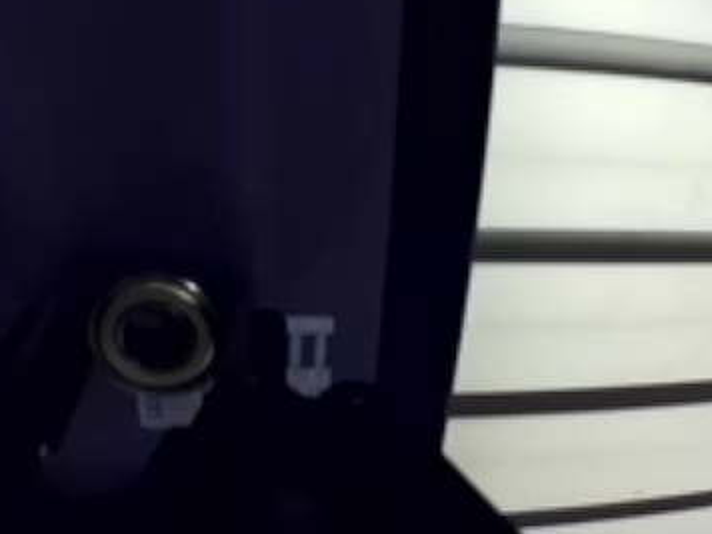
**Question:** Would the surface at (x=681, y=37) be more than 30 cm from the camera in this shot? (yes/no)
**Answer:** no

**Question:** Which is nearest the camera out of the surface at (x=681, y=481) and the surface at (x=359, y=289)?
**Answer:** surface at (x=359, y=289)

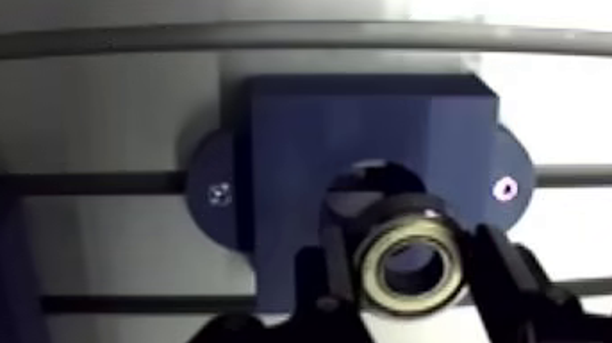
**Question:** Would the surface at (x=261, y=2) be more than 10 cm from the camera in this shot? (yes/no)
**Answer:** yes

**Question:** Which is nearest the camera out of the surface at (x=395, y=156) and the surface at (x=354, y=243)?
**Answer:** surface at (x=354, y=243)

